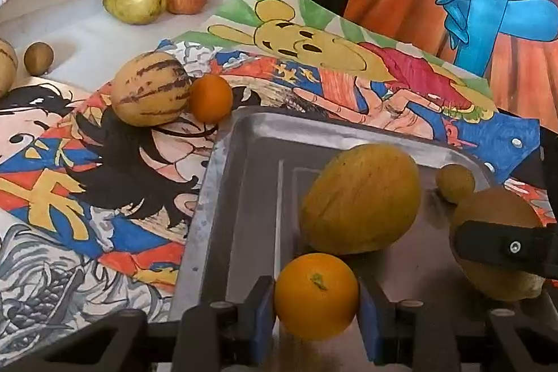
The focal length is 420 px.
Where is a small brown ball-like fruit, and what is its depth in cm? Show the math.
Position in the image: (455, 182)
Edges: (438, 195), (470, 170)
Apparent span = √((470 - 438)² + (195 - 170)²) = 41 px
True span ≈ 2.8 cm
Depth = focal length × true span / apparent span = 420 × 2.8 / 41 = 28.7 cm
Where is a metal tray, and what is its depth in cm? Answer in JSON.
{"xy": [256, 142], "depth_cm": 27.4}
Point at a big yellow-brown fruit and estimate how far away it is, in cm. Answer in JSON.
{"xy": [360, 197], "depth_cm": 19.4}
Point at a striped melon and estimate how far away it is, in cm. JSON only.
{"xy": [150, 88], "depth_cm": 22.9}
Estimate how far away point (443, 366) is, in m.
0.07
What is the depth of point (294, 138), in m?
0.29
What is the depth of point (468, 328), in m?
0.09
